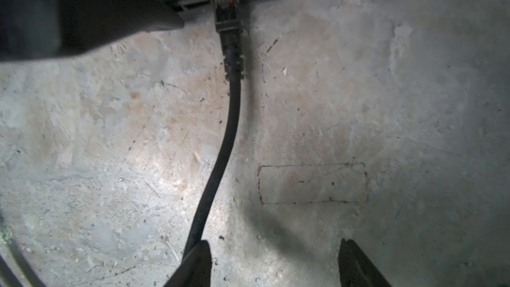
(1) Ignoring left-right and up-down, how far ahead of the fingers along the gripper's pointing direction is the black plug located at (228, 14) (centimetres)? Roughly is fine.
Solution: Estimated 5 cm.
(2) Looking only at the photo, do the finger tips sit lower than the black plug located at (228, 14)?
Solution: Yes.
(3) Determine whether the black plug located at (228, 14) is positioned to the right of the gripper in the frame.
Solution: no
